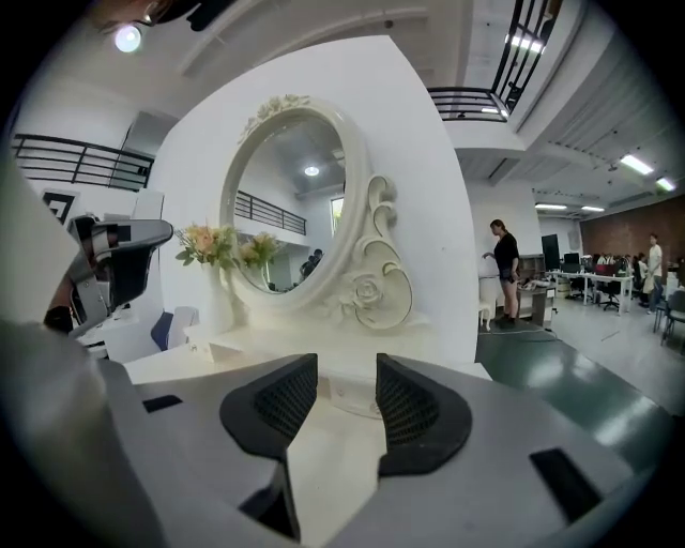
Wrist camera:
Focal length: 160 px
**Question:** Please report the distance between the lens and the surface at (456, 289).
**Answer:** 11.3 in, roughly.

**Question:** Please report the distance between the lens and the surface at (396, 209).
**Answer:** 12.3 in, roughly.

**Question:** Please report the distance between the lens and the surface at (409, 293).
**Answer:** 11.0 in, roughly.

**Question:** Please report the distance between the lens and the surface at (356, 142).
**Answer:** 11.5 in, roughly.

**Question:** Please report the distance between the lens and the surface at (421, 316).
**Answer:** 11.3 in, roughly.

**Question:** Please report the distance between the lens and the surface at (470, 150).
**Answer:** 52.5 in, roughly.

